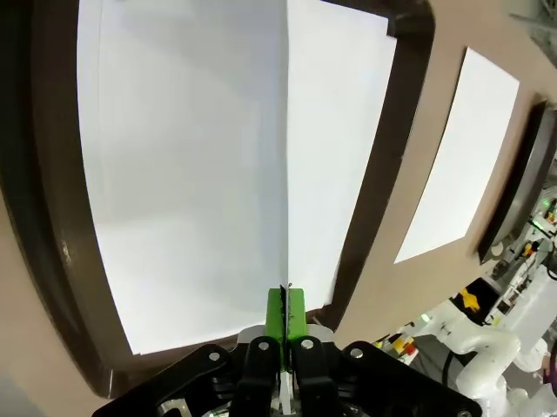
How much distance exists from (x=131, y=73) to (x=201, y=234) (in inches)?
4.84

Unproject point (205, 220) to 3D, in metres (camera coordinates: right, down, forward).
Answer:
(-0.050, 0.008, 0.219)

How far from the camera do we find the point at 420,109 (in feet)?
0.903

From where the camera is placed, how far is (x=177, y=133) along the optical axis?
17.7cm

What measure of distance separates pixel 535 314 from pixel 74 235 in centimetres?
266.3

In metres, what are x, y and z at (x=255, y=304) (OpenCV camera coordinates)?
(-0.020, 0.094, 0.297)

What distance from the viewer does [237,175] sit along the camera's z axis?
0.213 meters

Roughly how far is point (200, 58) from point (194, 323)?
0.223 meters

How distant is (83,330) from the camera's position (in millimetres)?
212

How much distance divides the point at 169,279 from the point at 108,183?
94mm

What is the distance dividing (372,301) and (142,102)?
0.403 metres

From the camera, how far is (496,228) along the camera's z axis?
1.766 feet

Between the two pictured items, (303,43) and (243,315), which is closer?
(303,43)

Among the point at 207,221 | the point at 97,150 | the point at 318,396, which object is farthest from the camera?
the point at 207,221

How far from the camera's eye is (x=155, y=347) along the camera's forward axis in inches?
10.35

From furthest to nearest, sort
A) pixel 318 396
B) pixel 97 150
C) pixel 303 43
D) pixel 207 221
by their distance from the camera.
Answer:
pixel 207 221 → pixel 303 43 → pixel 97 150 → pixel 318 396

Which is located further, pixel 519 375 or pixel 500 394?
pixel 519 375

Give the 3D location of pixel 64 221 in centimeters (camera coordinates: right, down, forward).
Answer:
(-13.4, 0.8, 16.7)

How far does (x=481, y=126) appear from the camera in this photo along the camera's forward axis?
1.160 feet

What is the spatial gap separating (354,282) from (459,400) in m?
0.259

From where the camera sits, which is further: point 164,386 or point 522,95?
point 522,95

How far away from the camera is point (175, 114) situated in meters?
0.171

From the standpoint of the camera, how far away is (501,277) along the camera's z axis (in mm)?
2033
